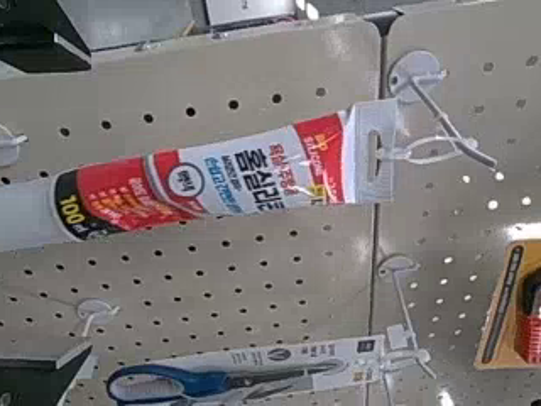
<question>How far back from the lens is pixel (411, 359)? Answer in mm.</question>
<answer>272</answer>
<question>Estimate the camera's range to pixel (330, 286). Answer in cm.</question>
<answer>34.8</answer>
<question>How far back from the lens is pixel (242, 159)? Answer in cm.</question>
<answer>15.7</answer>
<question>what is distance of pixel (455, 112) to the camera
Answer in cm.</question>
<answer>25.7</answer>
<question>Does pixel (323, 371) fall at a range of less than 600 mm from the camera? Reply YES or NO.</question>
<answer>YES.</answer>
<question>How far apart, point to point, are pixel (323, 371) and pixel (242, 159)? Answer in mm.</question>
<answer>196</answer>
